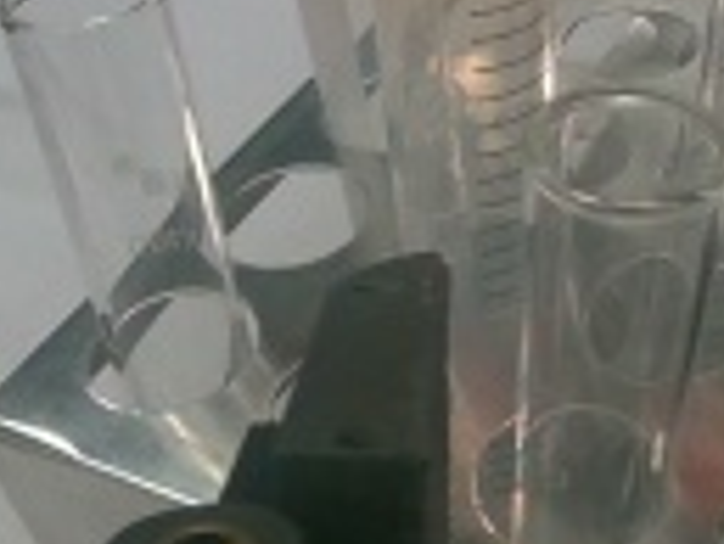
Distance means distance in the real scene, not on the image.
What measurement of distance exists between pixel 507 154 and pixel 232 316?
40 millimetres

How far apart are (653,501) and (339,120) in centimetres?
6.8

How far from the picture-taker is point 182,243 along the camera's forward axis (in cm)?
12.9

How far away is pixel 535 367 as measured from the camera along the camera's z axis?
0.095 m

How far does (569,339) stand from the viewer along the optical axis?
0.294 feet

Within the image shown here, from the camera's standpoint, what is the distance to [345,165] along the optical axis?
154 millimetres

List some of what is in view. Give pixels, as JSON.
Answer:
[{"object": "open glass tube", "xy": [608, 300]}, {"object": "uncapped glass tube", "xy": [120, 143]}]

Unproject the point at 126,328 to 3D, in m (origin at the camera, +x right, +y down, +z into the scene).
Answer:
(-0.024, 0.006, 0.133)

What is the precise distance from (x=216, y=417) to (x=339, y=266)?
2.4 centimetres

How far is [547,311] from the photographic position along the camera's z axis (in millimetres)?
91

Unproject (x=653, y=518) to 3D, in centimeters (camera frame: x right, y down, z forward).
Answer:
(2.6, 2.2, 10.6)

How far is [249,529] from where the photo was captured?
0.073m

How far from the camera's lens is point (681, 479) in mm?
102

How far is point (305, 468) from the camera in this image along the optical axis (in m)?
0.075
